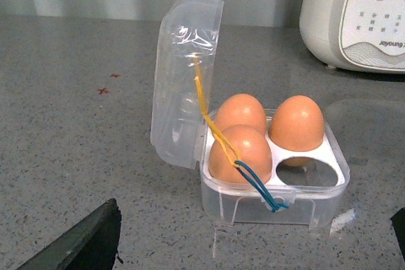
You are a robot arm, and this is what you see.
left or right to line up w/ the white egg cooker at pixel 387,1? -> right
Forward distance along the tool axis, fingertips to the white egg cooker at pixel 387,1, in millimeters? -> 357 millimeters
